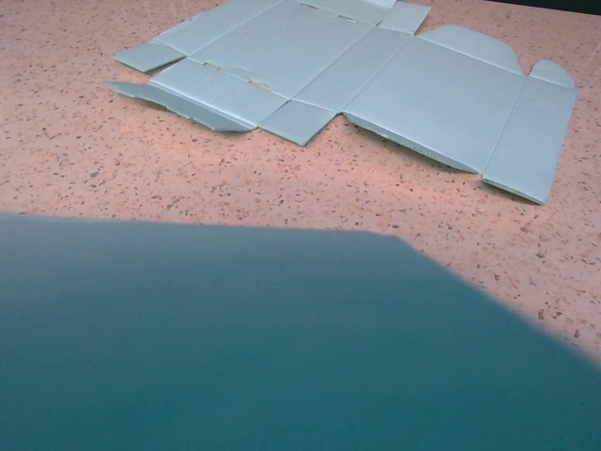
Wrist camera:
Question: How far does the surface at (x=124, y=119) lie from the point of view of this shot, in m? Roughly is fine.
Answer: 0.25 meters

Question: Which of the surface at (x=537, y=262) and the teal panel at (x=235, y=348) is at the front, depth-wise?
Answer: the teal panel at (x=235, y=348)

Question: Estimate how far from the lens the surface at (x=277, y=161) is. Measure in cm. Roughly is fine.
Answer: 23 centimeters

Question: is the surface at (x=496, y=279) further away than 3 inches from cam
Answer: yes

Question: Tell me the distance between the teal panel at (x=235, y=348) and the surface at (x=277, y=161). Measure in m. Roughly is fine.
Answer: 0.12 meters

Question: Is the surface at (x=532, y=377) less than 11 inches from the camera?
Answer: yes

